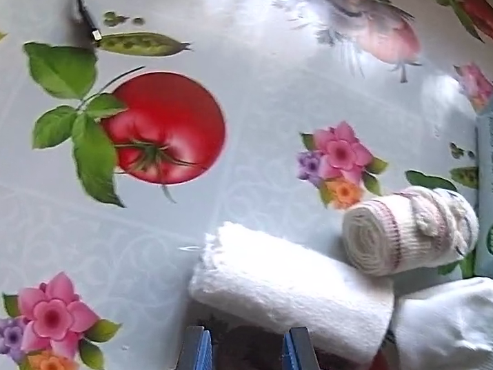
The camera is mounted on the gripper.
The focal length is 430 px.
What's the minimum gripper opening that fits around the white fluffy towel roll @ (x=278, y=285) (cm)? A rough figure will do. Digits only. 4
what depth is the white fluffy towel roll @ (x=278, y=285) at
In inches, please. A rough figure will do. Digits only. 7
